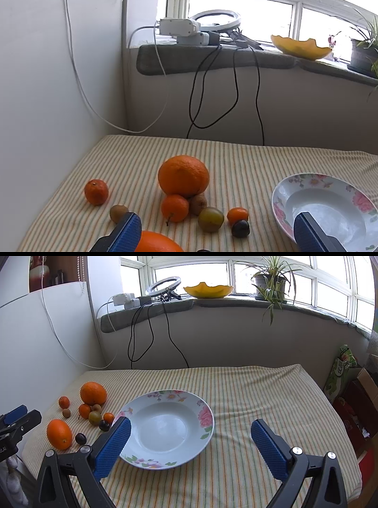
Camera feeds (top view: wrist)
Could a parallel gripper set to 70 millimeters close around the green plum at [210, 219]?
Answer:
yes
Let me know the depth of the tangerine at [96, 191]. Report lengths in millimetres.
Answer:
272
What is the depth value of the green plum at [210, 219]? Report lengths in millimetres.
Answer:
256
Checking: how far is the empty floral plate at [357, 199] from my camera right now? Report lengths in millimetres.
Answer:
290
